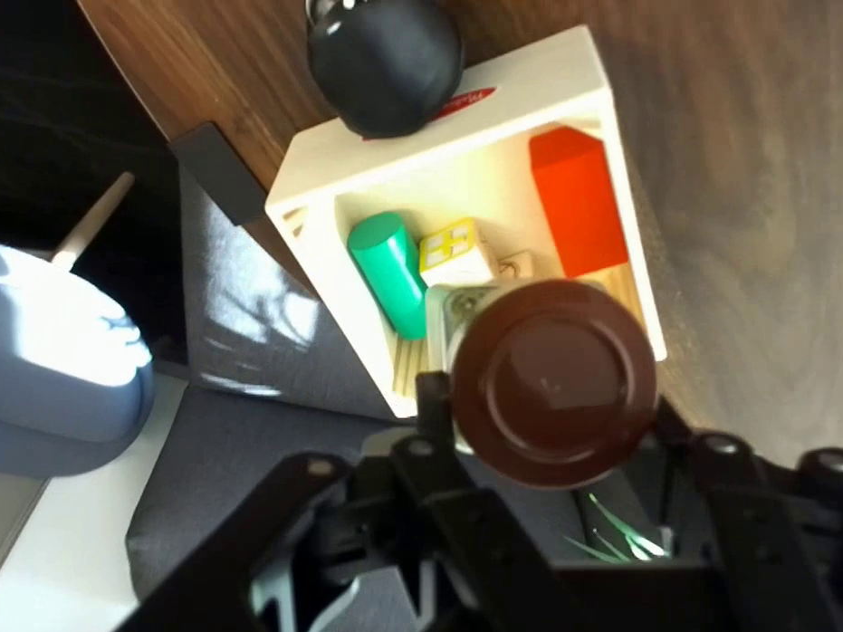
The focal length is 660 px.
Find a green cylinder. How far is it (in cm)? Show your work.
Location: (384, 250)
Edges: (372, 290), (418, 265)
Apparent span = sqrt((418 - 372)^2 + (290 - 265)^2) = 52 px
Real span: about 2.5 cm
Distance from the camera = focal length * real span / apparent span = 660 * 2.5 / 52 = 31.7 cm
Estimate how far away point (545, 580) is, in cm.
8.1
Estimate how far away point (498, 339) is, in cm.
13.7
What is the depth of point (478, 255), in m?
0.30
